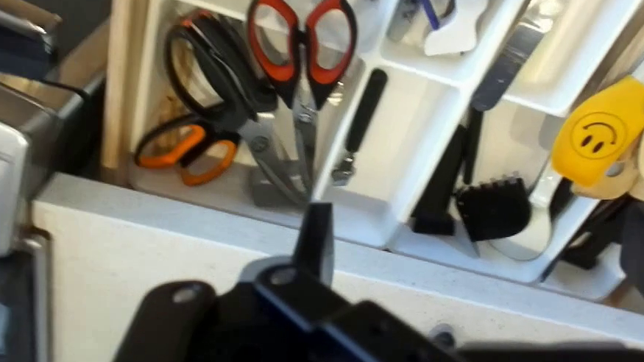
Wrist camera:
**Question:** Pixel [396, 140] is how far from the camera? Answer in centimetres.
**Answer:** 57.3

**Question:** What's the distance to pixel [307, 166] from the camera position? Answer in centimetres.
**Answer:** 55.4

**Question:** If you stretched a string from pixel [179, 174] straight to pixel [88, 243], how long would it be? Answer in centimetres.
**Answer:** 12.6

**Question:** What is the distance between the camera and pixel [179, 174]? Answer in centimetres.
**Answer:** 57.8

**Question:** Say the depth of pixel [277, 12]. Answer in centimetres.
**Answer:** 44.3

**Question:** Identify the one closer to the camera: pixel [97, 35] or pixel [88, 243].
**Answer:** pixel [88, 243]

